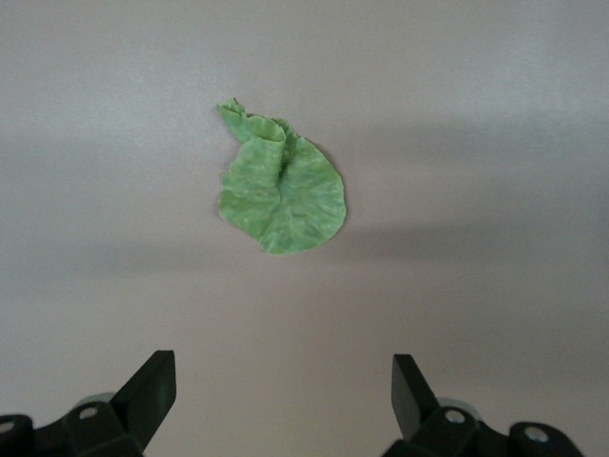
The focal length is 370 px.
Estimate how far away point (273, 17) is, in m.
0.300
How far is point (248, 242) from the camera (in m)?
0.354
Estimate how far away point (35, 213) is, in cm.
34.9
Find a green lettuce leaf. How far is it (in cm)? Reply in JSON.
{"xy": [282, 194], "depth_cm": 33.5}
